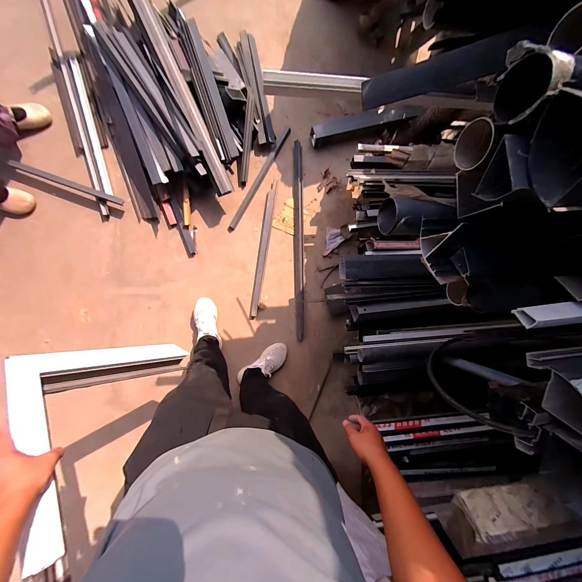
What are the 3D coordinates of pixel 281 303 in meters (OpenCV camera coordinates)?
(-0.051, 0.067, 1.362)

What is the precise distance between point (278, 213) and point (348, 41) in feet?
3.498

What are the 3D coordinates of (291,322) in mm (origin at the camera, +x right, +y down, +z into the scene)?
(4, 171, 1375)

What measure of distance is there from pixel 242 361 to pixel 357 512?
85.6 centimetres

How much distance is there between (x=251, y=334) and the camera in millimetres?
1342

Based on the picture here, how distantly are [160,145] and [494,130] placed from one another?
126.6 centimetres

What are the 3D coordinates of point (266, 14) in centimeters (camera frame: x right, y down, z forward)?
(-13.4, -150.2, 138.8)

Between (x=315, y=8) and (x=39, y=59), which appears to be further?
(x=315, y=8)

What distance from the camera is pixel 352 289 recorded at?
1105 millimetres

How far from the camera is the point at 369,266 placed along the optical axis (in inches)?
42.07

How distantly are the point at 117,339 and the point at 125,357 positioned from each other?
61.0 centimetres

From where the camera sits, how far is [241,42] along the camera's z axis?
4.366ft

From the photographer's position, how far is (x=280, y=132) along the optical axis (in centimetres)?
135.6

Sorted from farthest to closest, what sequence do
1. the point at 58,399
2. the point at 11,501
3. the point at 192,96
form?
the point at 192,96
the point at 58,399
the point at 11,501

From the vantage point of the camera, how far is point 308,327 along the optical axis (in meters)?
1.397

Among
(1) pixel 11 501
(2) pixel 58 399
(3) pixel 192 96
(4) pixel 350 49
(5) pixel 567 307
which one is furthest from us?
(4) pixel 350 49

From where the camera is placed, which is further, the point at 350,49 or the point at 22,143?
the point at 350,49

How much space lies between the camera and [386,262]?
3.502ft

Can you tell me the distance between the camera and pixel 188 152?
3.705 feet

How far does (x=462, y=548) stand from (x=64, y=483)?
1756mm

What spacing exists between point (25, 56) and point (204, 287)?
4.280ft

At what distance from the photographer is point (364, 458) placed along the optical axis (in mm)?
526

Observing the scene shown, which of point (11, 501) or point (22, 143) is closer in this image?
point (11, 501)
